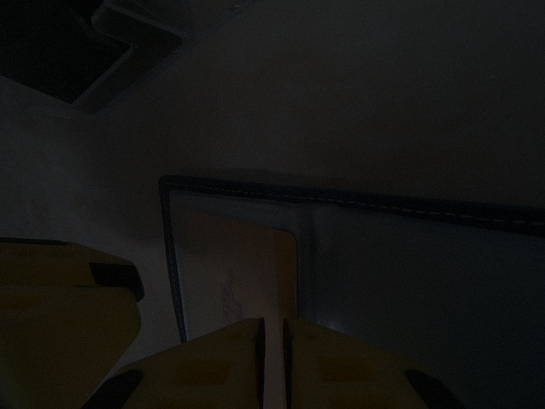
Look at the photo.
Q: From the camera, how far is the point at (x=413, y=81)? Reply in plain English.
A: The camera is 75 mm from the point at (x=413, y=81).
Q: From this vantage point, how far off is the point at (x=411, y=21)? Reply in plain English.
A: Maybe 73 mm.
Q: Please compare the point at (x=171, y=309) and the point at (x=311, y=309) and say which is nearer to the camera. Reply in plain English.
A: The point at (x=311, y=309), it seems.
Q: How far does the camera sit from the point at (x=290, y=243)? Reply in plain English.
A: 98 mm or so.
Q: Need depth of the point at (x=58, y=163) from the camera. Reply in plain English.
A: Depth: 226 mm.
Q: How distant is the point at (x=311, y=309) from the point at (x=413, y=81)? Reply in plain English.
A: About 67 mm, straight-line.
